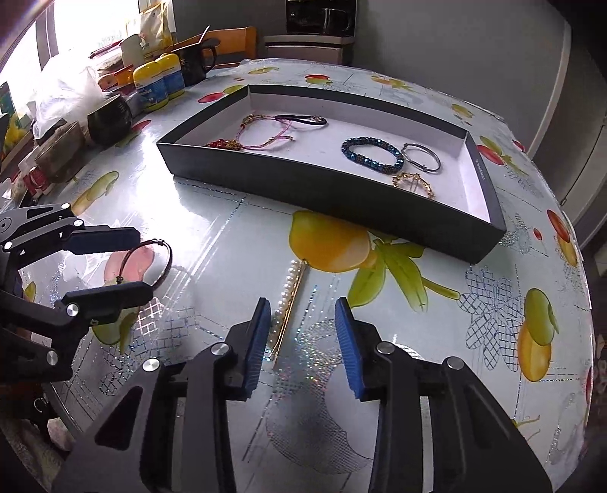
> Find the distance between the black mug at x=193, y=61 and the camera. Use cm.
38.9 centimetres
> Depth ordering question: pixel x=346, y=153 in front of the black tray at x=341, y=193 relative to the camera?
nope
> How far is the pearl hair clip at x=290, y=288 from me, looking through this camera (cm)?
13.6 centimetres
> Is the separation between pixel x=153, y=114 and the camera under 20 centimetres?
nope
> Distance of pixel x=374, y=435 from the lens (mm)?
86 millimetres
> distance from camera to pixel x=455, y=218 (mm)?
121 millimetres
